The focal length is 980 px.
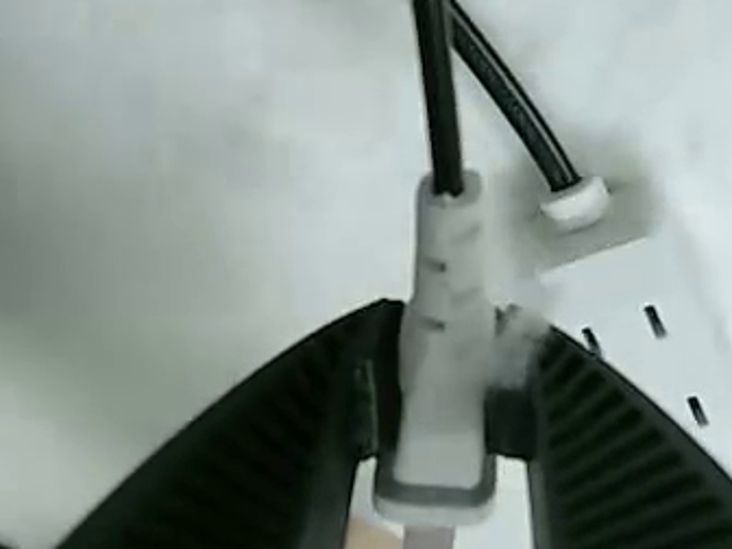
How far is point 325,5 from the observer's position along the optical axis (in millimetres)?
161

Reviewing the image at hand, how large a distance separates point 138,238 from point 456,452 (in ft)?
0.31

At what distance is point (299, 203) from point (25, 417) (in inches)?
3.51

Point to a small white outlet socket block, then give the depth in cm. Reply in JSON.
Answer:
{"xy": [639, 284], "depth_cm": 16.5}

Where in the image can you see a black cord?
[447, 321]

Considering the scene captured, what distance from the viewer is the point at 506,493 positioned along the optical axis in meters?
0.23

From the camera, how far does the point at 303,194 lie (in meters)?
0.18

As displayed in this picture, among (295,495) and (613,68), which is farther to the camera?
(613,68)

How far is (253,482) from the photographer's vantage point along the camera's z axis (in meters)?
0.10

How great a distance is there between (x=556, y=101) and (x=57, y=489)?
0.502ft

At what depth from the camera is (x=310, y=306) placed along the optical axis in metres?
0.20

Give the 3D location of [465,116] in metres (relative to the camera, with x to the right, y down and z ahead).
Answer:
(0.017, -0.027, 0.169)

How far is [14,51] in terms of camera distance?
6.93 inches

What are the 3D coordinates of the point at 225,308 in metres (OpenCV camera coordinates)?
(-0.028, 0.007, 0.205)

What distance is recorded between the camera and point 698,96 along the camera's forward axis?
16.0cm

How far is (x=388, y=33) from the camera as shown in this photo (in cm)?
16.2

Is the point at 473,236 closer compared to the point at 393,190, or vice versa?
the point at 473,236

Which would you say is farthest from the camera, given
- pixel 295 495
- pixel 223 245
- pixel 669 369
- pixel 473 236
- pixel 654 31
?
pixel 223 245
